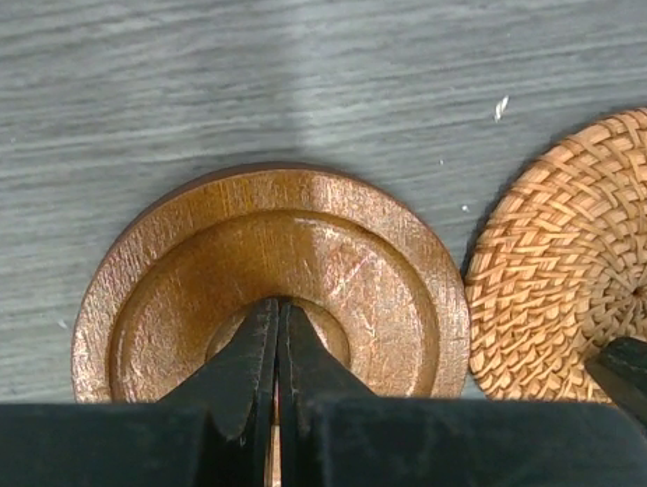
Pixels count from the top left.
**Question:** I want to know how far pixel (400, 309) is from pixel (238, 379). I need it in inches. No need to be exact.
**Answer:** They're about 3 inches apart.

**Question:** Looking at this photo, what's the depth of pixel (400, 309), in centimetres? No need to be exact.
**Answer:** It's roughly 15 centimetres from the lens.

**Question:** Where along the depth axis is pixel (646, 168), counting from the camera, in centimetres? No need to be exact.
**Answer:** Roughly 16 centimetres from the viewpoint.

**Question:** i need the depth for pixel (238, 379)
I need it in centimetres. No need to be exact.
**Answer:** Roughly 9 centimetres.

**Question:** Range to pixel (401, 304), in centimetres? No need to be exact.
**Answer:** Approximately 15 centimetres.

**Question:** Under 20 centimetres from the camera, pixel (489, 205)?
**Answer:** yep

